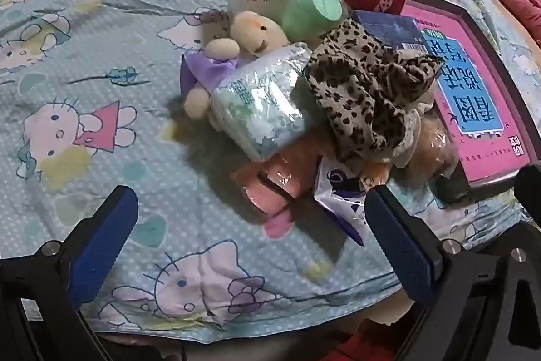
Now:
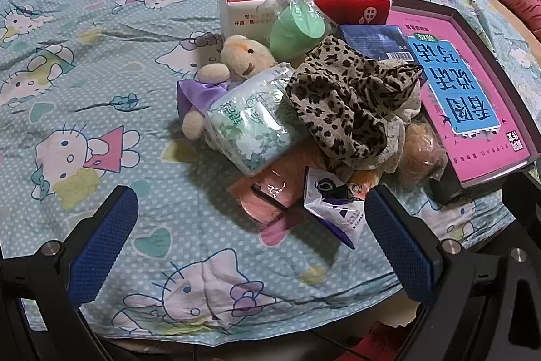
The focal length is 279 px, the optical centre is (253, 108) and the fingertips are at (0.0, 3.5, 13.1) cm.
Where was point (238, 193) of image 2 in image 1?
[242, 180]
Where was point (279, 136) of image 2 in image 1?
[293, 120]
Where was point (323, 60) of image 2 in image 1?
[341, 43]
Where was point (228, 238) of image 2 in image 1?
[228, 228]
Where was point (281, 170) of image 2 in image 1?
[290, 158]
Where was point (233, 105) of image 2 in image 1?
[245, 83]
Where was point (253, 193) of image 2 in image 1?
[260, 181]
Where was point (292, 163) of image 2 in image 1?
[301, 151]
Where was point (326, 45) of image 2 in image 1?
[345, 28]
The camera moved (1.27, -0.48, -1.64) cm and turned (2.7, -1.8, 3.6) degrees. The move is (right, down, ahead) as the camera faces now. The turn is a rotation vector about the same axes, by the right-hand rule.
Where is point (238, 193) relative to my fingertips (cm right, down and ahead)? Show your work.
Match in image 1: (242, 180)
Lens distortion: small
Corrected for the turn = (242, 180) rotated by (-2.7, 1.8, -3.6) degrees = (256, 194)
Disparity in x = 256 - 238 = 18 px
Pixels from centre = 256 - 253 = 3 px
Depth = (focal length × move right - pixels from centre × move ahead) / disparity = (279 × 1.27 - 3 × (-1.64)) / 18 = (354.33 - (-4.92)) / 18 = 359.25 / 18 = 20.0 cm
Right of the camera = (x - centre x) × depth / focal length = (238 - 253) × 20.0 / 279 = -1.1 cm
Down from the camera = (y - centre y) × depth / focal length = (193 - 108) × 20.0 / 279 = 6.1 cm
Offset = (right, down, depth) - fingertips = (-1.1, 6.1, 20.0) - (0.0, 3.5, 13.1) = (-1.1, 2.6, 6.9) cm
Between the fingers? no
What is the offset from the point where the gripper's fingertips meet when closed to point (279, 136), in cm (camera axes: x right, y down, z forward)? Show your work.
Match in image 1: (293, 120)
Lens distortion: small
Corrected for the turn = (293, 120) rotated by (-2.7, 1.8, -3.6) degrees = (303, 130)
Disparity in x = 303 - 279 = 24 px
Pixels from centre = 303 - 253 = 50 px
Depth = (focal length × move right - pixels from centre × move ahead) / disparity = (279 × 1.27 - 50 × (-1.64)) / 24 = (354.33 - (-82)) / 24 = 436.33 / 24 = 18.2 cm
Right of the camera = (x - centre x) × depth / focal length = (279 - 253) × 18.2 / 279 = 1.7 cm
Down from the camera = (y - centre y) × depth / focal length = (136 - 108) × 18.2 / 279 = 1.8 cm
Offset = (right, down, depth) - fingertips = (1.7, 1.8, 18.2) - (0.0, 3.5, 13.1) = (1.7, -1.7, 5.1) cm
Between the fingers? no
